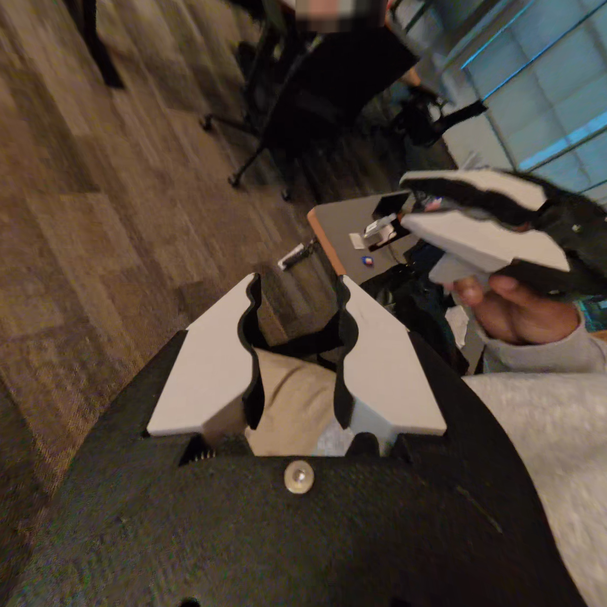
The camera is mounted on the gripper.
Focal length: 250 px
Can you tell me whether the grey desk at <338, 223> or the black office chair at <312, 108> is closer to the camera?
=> the grey desk
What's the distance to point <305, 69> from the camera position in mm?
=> 1064 mm
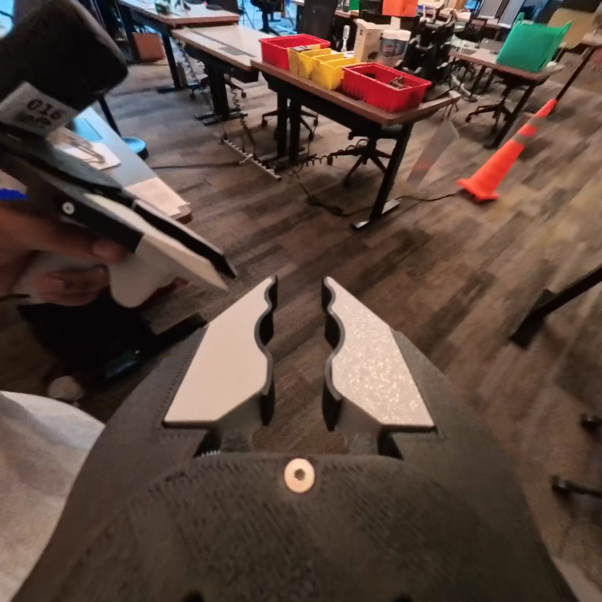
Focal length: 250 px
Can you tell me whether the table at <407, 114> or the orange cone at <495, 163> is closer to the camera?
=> the table
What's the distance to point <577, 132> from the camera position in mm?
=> 3475 mm
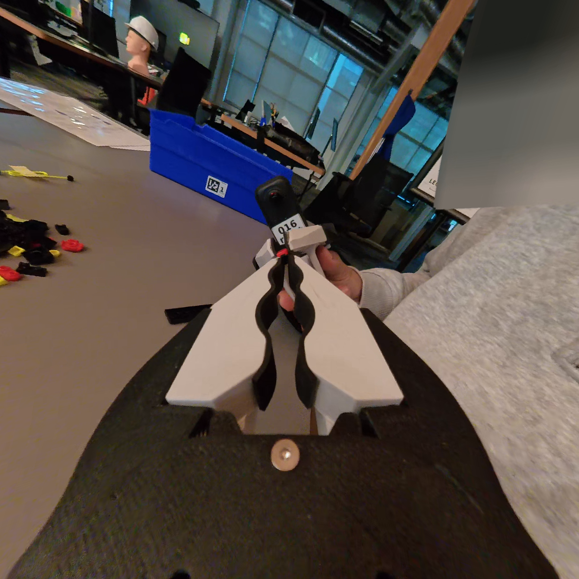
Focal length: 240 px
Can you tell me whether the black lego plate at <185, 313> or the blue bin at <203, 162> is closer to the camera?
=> the black lego plate
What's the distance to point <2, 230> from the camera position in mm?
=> 207 mm
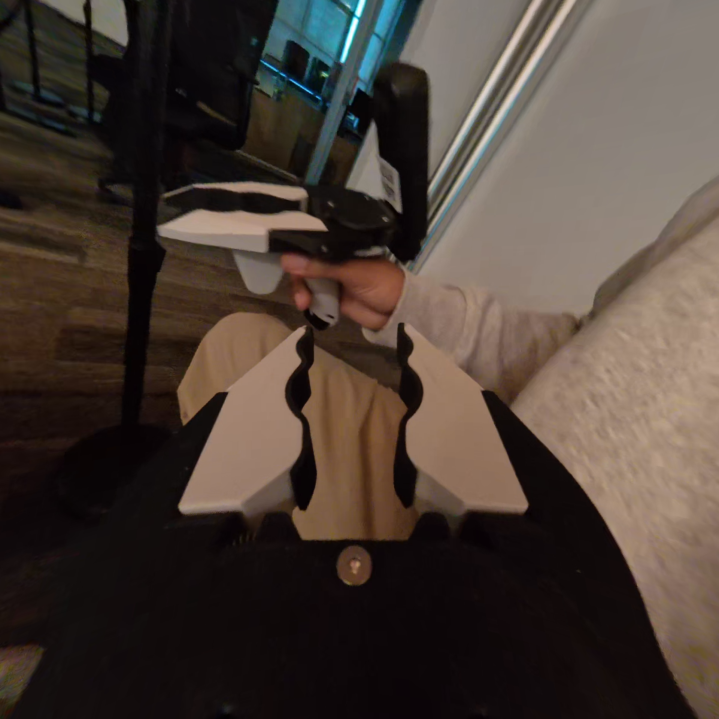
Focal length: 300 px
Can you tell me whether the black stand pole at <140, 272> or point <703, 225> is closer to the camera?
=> point <703, 225>
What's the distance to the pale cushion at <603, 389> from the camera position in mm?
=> 200 mm
